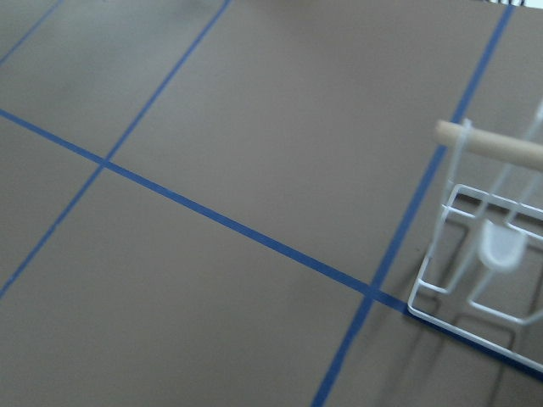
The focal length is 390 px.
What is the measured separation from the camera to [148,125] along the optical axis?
55.1 cm

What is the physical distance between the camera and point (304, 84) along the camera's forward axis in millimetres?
508

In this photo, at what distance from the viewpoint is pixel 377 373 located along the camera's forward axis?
13.08 inches

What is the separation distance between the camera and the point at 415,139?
0.427 m

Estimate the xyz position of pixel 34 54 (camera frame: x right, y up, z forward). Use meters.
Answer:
(-0.442, 0.274, 0.726)

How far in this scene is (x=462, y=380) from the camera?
314 mm

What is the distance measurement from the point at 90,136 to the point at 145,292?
10.76 inches

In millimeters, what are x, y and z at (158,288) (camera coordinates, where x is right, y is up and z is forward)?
(-124, -94, 427)

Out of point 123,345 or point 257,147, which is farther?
point 257,147

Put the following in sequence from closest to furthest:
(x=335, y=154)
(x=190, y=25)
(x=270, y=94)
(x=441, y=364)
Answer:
(x=441, y=364), (x=335, y=154), (x=270, y=94), (x=190, y=25)

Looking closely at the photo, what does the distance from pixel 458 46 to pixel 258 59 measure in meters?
0.258

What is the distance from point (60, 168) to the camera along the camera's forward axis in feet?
1.837

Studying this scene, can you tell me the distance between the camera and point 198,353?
1.253 feet

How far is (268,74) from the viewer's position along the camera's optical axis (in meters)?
0.535

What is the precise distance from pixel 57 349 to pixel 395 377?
1.152 feet

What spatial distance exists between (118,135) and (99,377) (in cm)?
32.1

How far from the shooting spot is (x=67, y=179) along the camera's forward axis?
1.790ft

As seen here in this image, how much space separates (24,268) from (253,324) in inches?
12.42

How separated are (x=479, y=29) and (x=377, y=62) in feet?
0.412

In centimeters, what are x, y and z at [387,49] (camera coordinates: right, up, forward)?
(14.6, 19.4, 49.7)

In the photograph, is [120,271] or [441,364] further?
[120,271]

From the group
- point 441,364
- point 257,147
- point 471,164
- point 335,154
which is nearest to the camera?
point 441,364
